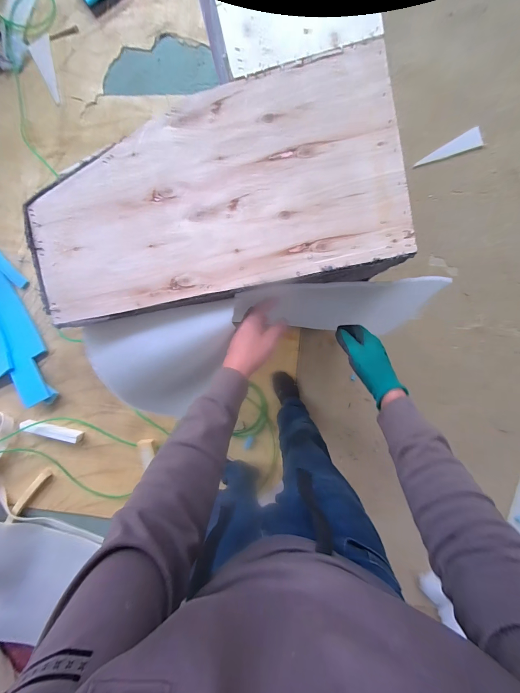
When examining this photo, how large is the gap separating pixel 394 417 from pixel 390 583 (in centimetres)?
23.3

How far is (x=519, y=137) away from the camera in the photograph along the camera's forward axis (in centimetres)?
113.9

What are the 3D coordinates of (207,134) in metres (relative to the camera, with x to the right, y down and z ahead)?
(-0.082, -0.334, 0.444)

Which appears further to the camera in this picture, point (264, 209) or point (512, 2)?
point (512, 2)

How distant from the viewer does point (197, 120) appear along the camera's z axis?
0.446m

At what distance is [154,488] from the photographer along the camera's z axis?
0.330m

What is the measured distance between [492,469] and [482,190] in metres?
1.291

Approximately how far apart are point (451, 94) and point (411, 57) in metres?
0.227

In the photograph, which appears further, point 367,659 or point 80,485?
point 80,485

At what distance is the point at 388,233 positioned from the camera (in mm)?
434

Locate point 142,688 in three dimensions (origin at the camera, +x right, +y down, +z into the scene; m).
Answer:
(-0.074, 0.214, 0.176)

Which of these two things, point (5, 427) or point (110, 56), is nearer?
point (110, 56)

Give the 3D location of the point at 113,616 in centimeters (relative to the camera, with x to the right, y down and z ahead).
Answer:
(-11.7, 21.5, 22.5)

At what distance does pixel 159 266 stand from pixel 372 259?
0.341 metres

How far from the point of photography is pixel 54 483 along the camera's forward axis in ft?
5.008

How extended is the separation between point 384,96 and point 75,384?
1.665 meters

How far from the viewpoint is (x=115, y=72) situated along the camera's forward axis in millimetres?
1277

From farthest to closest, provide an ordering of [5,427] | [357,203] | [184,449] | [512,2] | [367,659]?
[5,427]
[512,2]
[357,203]
[184,449]
[367,659]

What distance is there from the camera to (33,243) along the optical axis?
0.477 meters

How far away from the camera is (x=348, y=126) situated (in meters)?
0.422

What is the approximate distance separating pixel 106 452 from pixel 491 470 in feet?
6.251

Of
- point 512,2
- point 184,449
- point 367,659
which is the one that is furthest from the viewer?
point 512,2

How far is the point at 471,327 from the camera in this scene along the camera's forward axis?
1.206 metres
